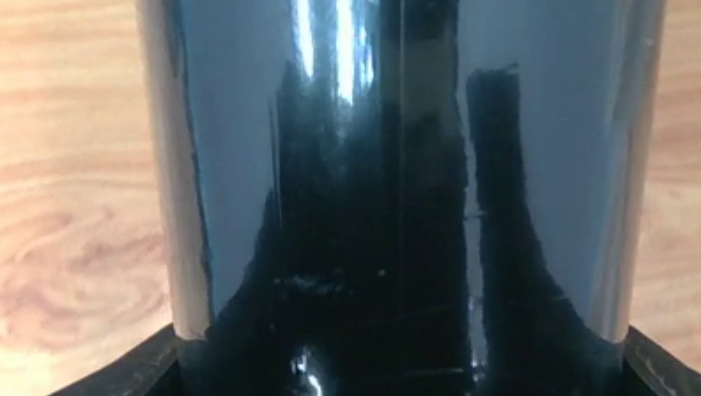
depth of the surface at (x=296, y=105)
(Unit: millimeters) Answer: about 74mm
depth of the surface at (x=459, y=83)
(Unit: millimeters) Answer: about 73mm
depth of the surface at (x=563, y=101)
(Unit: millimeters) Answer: about 76mm
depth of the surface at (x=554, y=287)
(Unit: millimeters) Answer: about 82mm
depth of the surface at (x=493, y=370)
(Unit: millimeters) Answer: about 81mm
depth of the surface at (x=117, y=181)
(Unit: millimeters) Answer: about 190mm
